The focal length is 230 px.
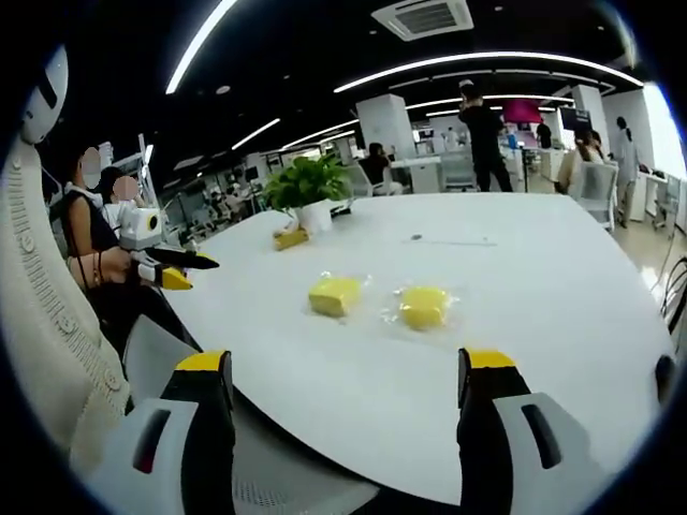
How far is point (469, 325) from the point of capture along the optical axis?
31.3cm

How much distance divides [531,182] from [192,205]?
8099 mm

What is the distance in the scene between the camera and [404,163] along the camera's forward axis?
10.395 feet

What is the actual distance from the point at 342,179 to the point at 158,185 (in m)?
5.950

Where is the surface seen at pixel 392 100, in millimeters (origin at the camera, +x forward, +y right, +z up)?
(4502, 1140, 3726)

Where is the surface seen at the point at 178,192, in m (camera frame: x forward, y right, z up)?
(4.563, -4.318, 1.590)

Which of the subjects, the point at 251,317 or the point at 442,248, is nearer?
the point at 251,317

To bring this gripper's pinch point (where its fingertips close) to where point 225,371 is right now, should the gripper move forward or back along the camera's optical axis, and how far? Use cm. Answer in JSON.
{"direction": "back", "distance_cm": 4.3}

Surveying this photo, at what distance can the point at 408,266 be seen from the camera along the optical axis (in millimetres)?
531

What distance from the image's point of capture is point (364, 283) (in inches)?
20.09

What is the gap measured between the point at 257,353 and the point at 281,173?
70.8cm

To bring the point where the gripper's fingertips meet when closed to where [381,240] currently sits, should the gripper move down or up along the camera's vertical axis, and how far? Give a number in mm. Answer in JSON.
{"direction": "up", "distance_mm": 97}

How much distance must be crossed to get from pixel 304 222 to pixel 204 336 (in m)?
0.599

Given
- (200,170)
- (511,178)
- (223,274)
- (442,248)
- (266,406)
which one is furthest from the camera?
(200,170)

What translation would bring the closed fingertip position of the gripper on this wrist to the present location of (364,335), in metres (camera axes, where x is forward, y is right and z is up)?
(0.237, 0.021, -0.082)

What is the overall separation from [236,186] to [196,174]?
1.215 m

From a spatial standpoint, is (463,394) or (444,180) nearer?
(463,394)

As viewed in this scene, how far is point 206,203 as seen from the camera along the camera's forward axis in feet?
16.614

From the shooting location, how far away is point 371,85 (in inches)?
167.23

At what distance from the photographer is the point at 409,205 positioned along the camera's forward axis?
1020 mm

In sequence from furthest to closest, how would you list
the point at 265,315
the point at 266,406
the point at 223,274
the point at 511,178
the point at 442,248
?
the point at 511,178 > the point at 223,274 > the point at 442,248 > the point at 265,315 > the point at 266,406

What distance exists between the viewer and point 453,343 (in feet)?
0.958

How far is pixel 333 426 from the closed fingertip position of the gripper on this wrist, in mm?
186

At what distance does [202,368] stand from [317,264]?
592 millimetres

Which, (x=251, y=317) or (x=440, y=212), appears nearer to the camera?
(x=251, y=317)

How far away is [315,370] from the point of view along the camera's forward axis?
1.033 feet

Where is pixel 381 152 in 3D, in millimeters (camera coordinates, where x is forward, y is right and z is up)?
(3165, 549, 1529)
